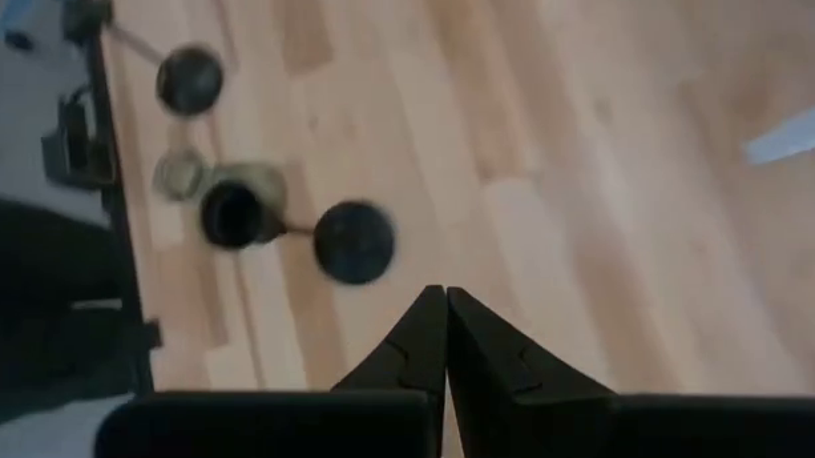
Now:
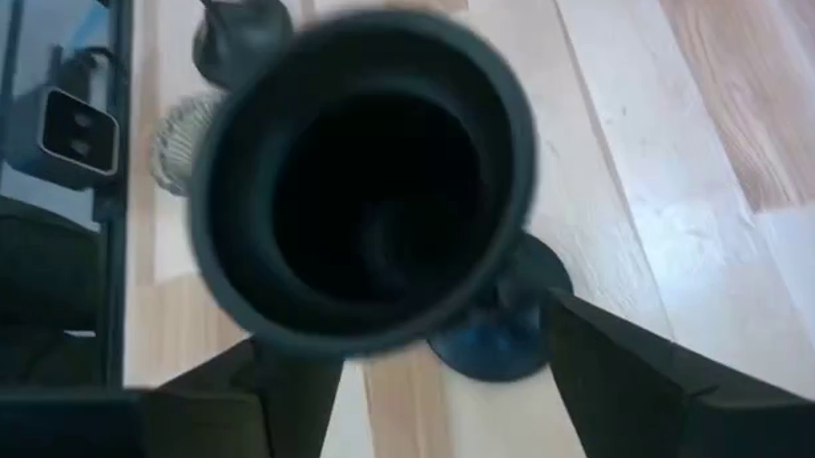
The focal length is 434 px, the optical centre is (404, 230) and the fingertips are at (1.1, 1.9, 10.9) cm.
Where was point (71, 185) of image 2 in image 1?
[87, 187]
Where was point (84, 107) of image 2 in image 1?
[88, 138]
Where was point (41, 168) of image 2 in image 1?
[70, 183]
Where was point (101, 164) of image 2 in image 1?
[105, 175]
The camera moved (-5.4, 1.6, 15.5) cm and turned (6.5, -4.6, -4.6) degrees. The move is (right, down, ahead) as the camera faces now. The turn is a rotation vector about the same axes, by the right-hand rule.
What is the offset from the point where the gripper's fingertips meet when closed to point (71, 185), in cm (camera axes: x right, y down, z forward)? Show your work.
Match in image 1: (87, 187)
Lens distortion: small
With the camera's turn undone = (87, 187) rotated by (-6.5, 4.6, 4.6) degrees = (142, 215)
Shift in x = 142 − 71 = 71 px
Pixels from centre = 142 − 404 = -262 px
Depth = (focal length × move right − pixels from centre × move ahead) / shift = (434 × (-5.4) − (-262) × 15.5) / 71 = (-2343.6 − (-4061)) / 71 = 1717.4 / 71 = 24.2 cm
Right of the camera ≈ -18.8 cm
Down from the camera ≈ -2.5 cm
From the fingertips = (right, down, depth) − fingertips = (-18.8, -2.5, 24.2) − (1.1, 1.9, 10.9) = (-19.9, -4.4, 13.3) cm
Is that point where the fingertips would close? no
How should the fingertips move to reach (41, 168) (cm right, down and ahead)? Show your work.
Match in image 1: (70, 183)
Lens distortion: small
With the camera's turn undone = (70, 183) rotated by (-6.5, 4.6, 4.6) degrees = (127, 210)
Shift in x = 127 − 41 = 86 px
Pixels from centre = 127 − 404 = -277 px
Depth = (focal length × move right − pixels from centre × move ahead) / shift = (434 × (-5.4) − (-277) × 15.5) / 86 = (-2343.6 − (-4293.5)) / 86 = 1949.9 / 86 = 22.7 cm
Right of the camera ≈ -19.2 cm
Down from the camera ≈ -3.3 cm
From the fingertips = (right, down, depth) − fingertips = (-19.2, -3.3, 22.7) − (1.1, 1.9, 10.9) = (-20.3, -5.2, 11.8) cm
Is that point where the fingertips would close? no
